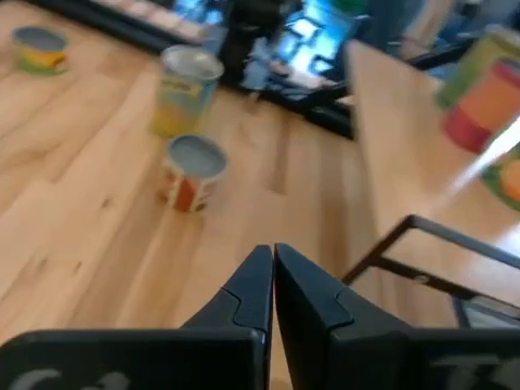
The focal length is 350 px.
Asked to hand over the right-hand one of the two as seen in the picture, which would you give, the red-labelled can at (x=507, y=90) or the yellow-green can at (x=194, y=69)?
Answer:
the red-labelled can
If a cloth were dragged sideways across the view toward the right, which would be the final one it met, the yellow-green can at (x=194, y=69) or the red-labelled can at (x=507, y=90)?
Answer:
the red-labelled can
